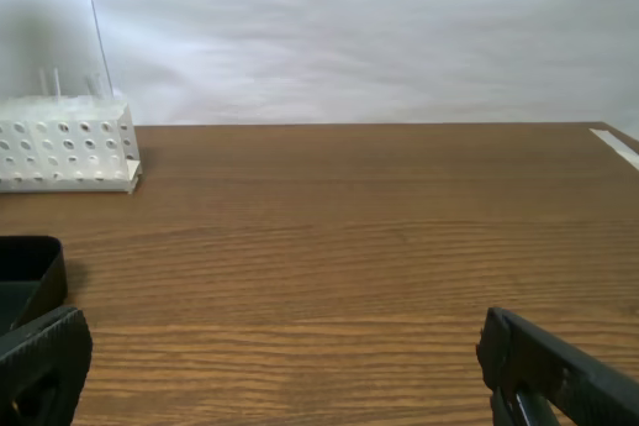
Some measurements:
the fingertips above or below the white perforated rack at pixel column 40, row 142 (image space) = below
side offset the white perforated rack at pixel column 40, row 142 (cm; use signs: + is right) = -27.6
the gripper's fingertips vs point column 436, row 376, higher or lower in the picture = higher
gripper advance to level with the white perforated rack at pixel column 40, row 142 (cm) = 30.2
